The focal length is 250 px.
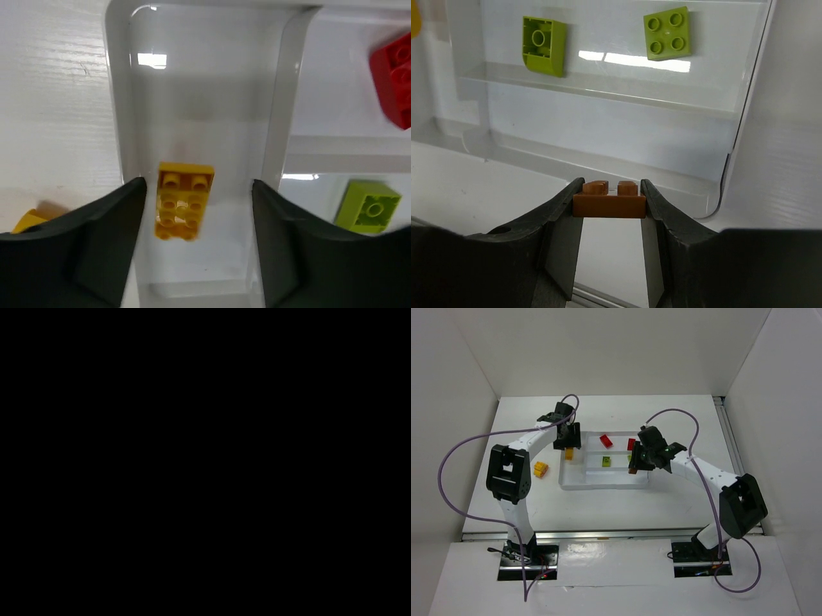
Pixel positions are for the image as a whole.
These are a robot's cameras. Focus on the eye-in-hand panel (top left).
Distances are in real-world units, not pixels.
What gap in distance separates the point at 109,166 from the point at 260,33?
0.482 ft

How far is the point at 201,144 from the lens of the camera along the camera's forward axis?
0.637 ft

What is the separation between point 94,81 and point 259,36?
4.57 inches

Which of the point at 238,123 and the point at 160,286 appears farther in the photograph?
the point at 160,286

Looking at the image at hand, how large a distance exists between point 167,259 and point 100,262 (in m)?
0.160

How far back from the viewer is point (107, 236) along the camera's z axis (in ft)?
0.312

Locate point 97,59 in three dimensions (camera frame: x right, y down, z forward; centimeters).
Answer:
(-7.2, -6.5, 16.7)

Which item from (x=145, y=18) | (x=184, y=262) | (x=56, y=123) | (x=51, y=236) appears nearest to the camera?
(x=51, y=236)

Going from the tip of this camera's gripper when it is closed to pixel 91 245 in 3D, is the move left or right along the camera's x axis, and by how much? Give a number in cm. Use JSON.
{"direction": "left", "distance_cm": 3.1}

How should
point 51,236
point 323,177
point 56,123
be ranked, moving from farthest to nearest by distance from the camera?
point 323,177 > point 56,123 > point 51,236

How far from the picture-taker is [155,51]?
16.6 cm

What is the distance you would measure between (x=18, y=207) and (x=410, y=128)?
0.325m

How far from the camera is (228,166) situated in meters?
0.204

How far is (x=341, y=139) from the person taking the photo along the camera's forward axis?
0.651 feet

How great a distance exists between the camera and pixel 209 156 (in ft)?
0.652

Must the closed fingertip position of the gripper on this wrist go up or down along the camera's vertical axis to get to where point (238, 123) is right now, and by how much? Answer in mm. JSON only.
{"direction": "up", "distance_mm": 41}

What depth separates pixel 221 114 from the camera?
0.186 metres

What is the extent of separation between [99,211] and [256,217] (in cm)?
7.6

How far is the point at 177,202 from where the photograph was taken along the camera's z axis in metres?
0.154

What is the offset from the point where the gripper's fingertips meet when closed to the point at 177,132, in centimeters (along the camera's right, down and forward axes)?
(-1.5, -3.4, 3.9)

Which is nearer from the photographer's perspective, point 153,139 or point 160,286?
point 153,139

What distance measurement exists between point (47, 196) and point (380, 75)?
0.267m

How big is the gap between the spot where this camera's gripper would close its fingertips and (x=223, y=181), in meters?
0.063

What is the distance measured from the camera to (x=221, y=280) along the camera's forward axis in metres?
0.255

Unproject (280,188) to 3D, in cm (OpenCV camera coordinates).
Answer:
(6.4, 2.7, 21.3)

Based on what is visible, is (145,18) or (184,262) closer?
(145,18)

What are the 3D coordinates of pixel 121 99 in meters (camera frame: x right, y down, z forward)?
(-0.059, -0.040, 0.175)
